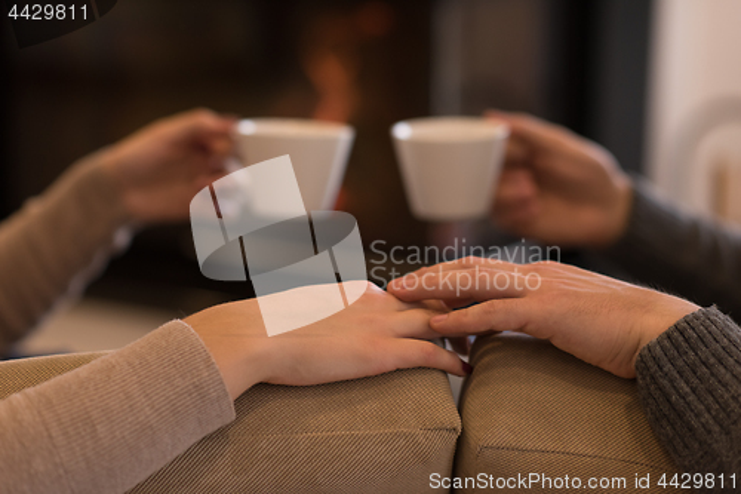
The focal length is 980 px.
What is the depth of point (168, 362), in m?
0.48
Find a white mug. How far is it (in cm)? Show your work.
Position in the image: (303, 150)
Endpoints: (237, 125), (344, 172)
Size in pixels = √((344 − 237)² + (172 − 125)²) = 117 px
Physical size ≈ 8.0 cm
Depth = focal length × physical size ÷ size in pixels = 980 × 8.0 ÷ 117 = 67.0 cm
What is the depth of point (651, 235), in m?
0.87
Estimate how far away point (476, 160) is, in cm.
70.7
